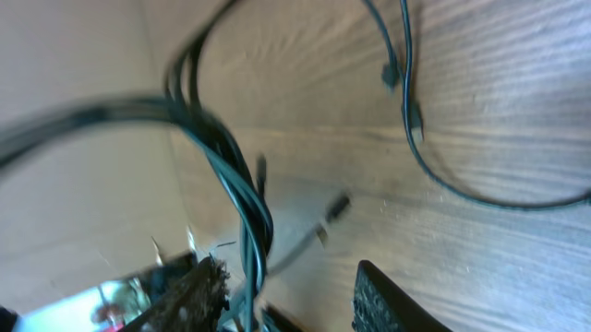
I want to know how far pixel 70,262 is from the camera. A rough figure will do. Answer in a sentence.
Answer: Its depth is about 0.74 m.
Where along the depth axis is pixel 217,112, counting from the camera? A rough figure will do. Answer in a sentence.
Answer: Its depth is about 0.59 m.
I want to know how far pixel 497,214 is from the camera. A rough figure will do. Tell me briefly.
Answer: Somewhere near 0.24 m.
Guess how far pixel 557,36 is from the lens. A rough figure will do. Tell me briefly.
Answer: 0.19 m, roughly.
What's the camera depth reading for pixel 53,163? A rough figure will do. Answer in a sentence.
Answer: I'd estimate 0.70 m.
